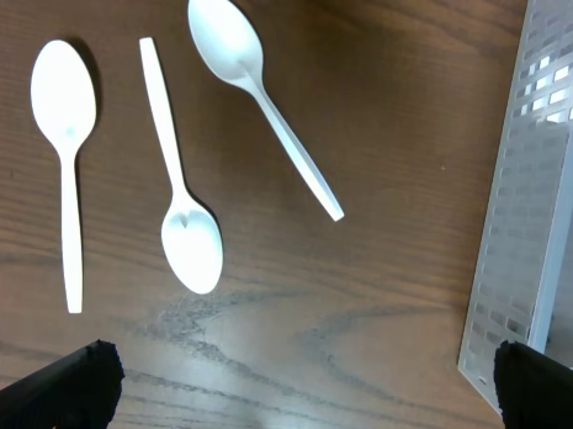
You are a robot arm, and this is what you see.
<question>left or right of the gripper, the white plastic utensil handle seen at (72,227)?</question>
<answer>Left</answer>
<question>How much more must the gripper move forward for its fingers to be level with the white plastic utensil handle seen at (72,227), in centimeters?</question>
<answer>Approx. 16 centimeters</answer>
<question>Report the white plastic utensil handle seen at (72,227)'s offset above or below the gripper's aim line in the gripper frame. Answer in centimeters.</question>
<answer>4 centimeters down</answer>
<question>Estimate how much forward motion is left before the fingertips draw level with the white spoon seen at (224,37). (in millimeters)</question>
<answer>Approx. 211 millimeters</answer>
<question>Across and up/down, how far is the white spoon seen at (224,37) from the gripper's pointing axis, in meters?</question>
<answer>0.05 meters to the left and 0.07 meters up</answer>
